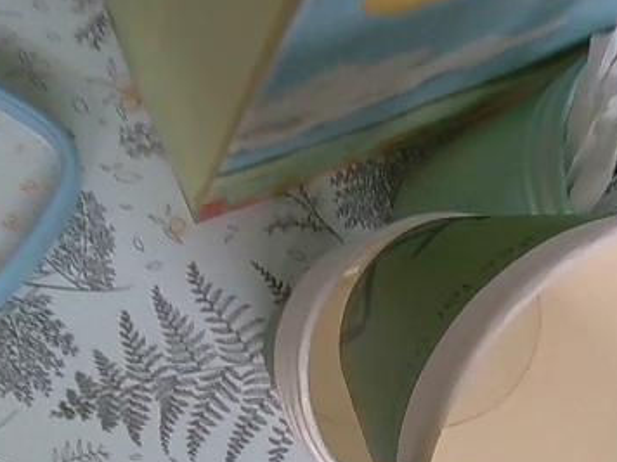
how far away is the white paper bag near (597, 135) from pixel (64, 365)
Roughly is fine. 0.25 m
Estimate the camera's range to pixel (64, 365). Roughly is fine. 0.32 m
Of pixel (529, 116) and pixel (546, 440), which is a longer way from the camera? Pixel (529, 116)
From where this photo was taken, how far away is the white paper bag near (597, 135)? Roughly is fine. 0.17 m
If I'm looking through this camera, how far away is pixel (597, 51)? Roughly is fine. 0.16 m
depth from camera for pixel (144, 402)
Roughly is fine. 0.32 m
Find the depth of pixel (260, 426). Roughly is fine. 0.33 m
